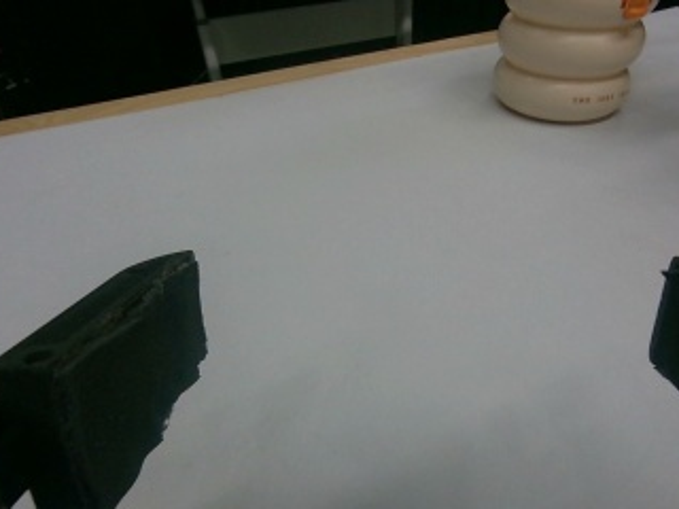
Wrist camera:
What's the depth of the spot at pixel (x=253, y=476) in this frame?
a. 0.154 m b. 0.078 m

a. 0.154 m

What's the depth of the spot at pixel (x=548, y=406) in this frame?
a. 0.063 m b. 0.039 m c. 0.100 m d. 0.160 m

d. 0.160 m

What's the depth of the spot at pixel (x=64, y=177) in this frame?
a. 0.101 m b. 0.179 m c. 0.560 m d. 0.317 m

d. 0.317 m

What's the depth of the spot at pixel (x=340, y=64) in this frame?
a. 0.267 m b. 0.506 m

b. 0.506 m

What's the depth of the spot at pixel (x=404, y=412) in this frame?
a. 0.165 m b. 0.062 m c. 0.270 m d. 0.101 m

a. 0.165 m

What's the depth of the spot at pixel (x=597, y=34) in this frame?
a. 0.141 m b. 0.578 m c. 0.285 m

c. 0.285 m

